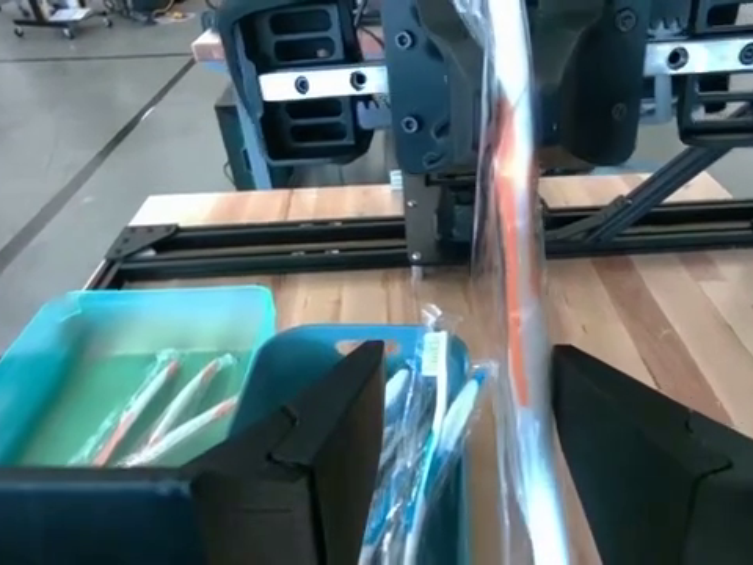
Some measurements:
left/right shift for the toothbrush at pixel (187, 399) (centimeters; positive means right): -19.5
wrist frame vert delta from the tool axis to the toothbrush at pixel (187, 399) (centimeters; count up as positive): -16.4
